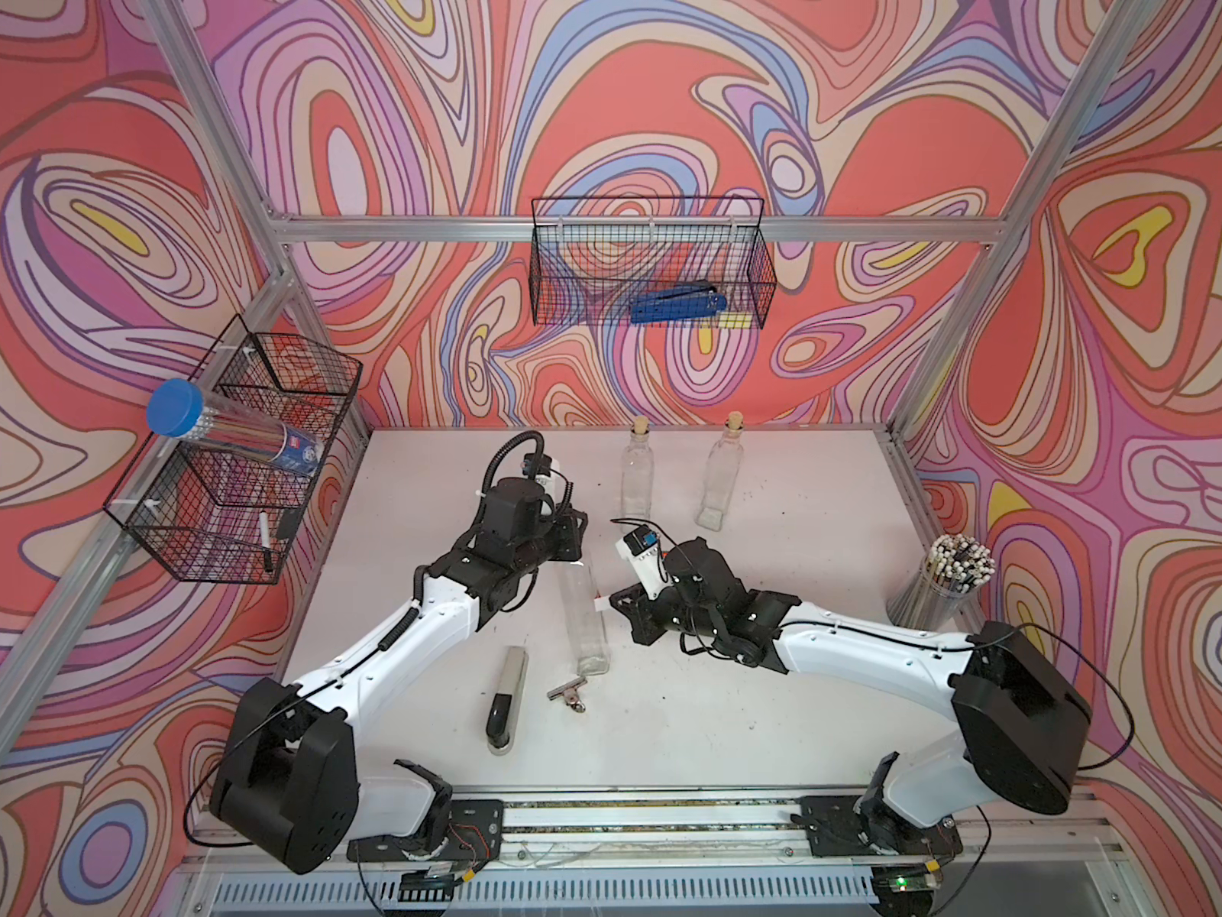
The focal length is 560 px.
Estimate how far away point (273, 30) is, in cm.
72.3
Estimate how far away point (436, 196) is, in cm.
89.3
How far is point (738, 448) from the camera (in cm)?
92.8
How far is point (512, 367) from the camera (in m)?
1.151
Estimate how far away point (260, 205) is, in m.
0.860
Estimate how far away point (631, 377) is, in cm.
116.9
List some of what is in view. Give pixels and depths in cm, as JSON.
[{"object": "clear glass bottle cork stopper", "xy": [637, 449], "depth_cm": 90.2}, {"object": "clear square bottle with cork", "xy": [724, 471], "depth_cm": 93.9}, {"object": "clear glass bottle black cap", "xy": [574, 589], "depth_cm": 83.0}, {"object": "blue plastic tool in basket", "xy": [696, 302], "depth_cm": 91.6}, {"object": "metal cup of pencils", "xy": [938, 592], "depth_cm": 83.6}, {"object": "black and beige flat tool", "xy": [504, 708], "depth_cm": 81.1}]
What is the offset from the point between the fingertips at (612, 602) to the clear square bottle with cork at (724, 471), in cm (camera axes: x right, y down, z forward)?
18.9, -19.5, 11.3
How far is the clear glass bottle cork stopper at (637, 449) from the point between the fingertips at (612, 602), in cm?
24.6
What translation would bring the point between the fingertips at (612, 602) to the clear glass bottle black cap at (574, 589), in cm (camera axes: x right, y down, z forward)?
-5.5, -1.8, 0.4
